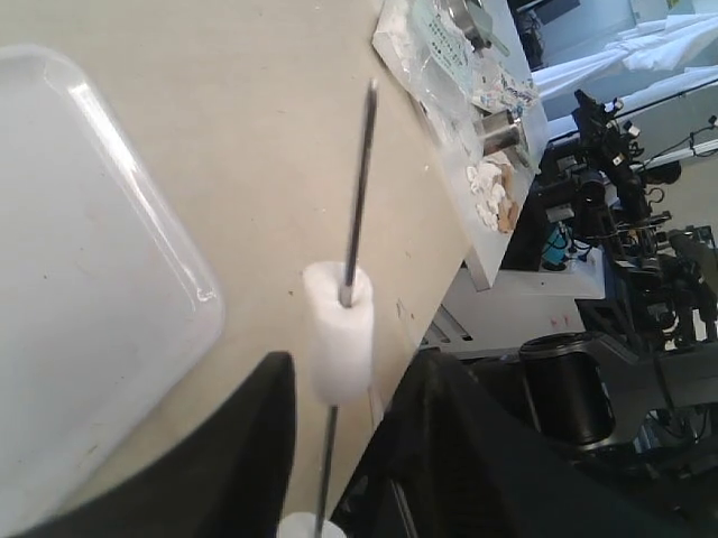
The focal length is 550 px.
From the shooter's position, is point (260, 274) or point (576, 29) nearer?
point (260, 274)

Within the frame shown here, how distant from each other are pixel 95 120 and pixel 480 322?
147.8cm

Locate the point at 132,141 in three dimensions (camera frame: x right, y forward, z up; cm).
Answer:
(-14.0, 34.7, 6.3)

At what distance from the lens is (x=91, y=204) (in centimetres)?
30.5

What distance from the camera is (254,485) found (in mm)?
87

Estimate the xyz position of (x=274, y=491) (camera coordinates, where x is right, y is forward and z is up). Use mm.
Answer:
(-16, 103, -46)

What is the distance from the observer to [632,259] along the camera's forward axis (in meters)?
1.401

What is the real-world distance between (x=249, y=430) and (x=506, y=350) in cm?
170.3

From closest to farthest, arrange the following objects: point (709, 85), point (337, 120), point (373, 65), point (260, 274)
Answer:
point (260, 274) → point (337, 120) → point (373, 65) → point (709, 85)

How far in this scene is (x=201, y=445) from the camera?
80mm

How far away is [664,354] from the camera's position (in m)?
0.454

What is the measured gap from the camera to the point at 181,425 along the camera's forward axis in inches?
12.40

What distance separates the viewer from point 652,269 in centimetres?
137.3

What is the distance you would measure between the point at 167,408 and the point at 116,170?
0.140 meters

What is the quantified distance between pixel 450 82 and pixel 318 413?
597mm

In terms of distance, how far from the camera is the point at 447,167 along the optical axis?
886 millimetres

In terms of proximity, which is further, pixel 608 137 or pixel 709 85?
pixel 709 85

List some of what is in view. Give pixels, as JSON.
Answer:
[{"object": "clear plastic packet", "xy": [432, 50]}]
